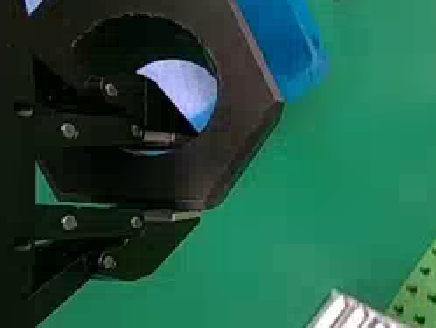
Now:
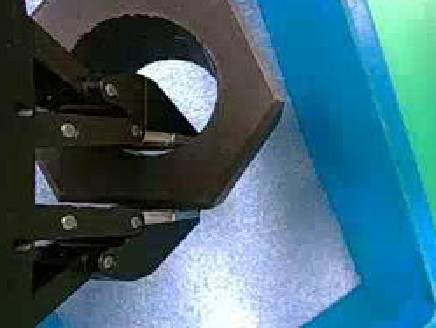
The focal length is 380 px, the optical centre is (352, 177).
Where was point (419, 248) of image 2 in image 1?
[295, 15]
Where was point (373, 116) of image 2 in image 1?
out of view
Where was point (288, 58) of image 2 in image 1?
out of view
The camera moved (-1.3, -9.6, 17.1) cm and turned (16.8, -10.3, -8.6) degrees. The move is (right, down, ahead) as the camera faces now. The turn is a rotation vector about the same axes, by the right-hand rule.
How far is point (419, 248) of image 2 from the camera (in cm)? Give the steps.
Same point in image 1: (295, 15)
Lens distortion: small
Corrected for the turn = (295, 15) rotated by (-16.8, 10.3, 8.6) degrees = (380, 134)
Shift in y = 134 - 248 = -114 px
Pixels from centre = 134 - 177 = -43 px
Depth = (focal length · move down - pixels from centre · move ahead) / shift = (380 · (-9.6) - (-43) · 17.1) / (-114) = (-3648 - (-735.3)) / (-114) = -2912.7 / (-114) = 25.5 cm
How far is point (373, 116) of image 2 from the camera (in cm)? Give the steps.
Same point in image 1: out of view, so can't triangulate
Estimated depth ≈ 24.2 cm
